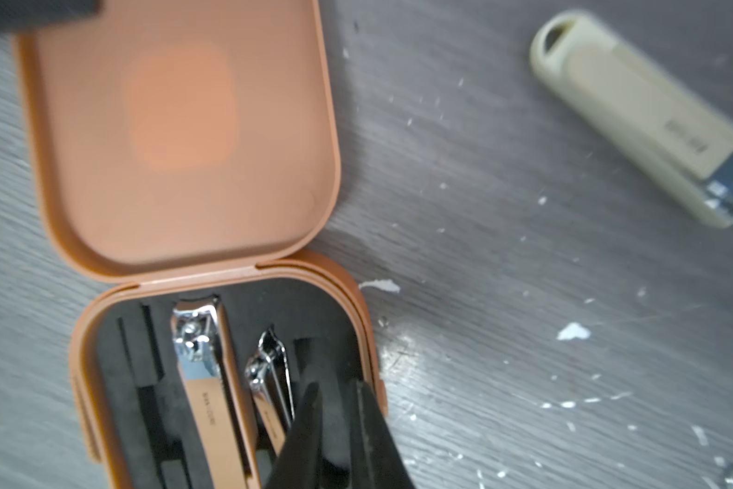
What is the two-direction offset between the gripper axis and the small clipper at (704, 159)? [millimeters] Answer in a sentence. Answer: The in-plane displacement from the gripper axis to the small clipper at (704, 159) amounts to 108 millimeters right and 60 millimeters up.
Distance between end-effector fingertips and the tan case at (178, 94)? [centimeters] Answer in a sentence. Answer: The straight-line distance between the gripper tips and the tan case at (178, 94) is 11 centimeters.
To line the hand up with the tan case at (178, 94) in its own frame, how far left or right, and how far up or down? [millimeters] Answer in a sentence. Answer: The sideways and vertical offset from the gripper's axis to the tan case at (178, 94) is 62 millimeters left and 74 millimeters up.
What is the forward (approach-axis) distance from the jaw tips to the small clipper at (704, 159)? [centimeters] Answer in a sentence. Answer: Counting only the direction the gripper points, the small clipper at (704, 159) is ahead of the jaw tips by 3 centimeters.
